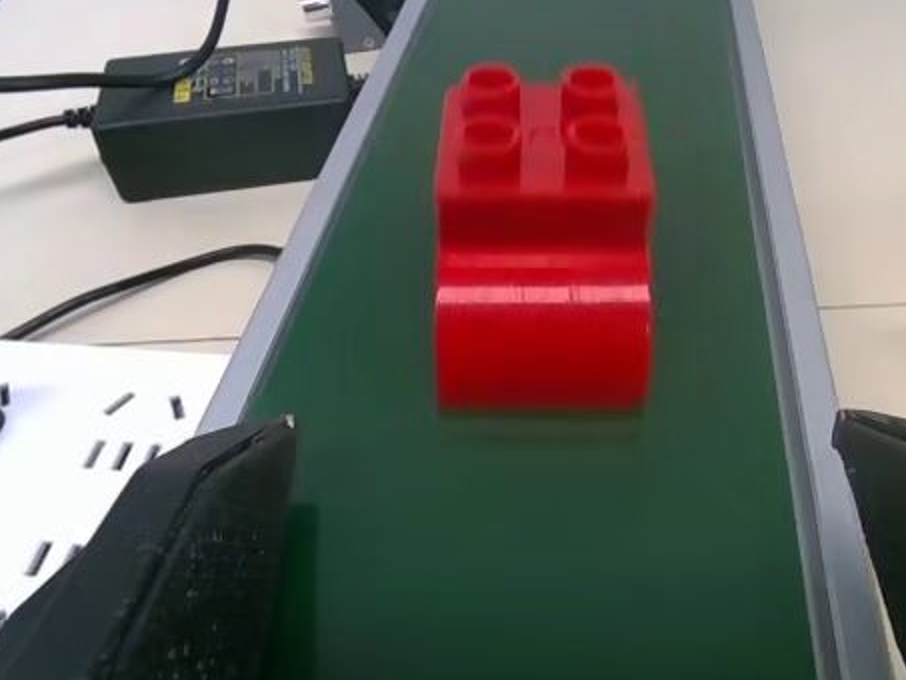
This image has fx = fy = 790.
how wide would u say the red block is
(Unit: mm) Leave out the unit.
32
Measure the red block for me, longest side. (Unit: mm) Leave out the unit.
54
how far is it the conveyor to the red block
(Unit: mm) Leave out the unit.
46
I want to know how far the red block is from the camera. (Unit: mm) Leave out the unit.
119
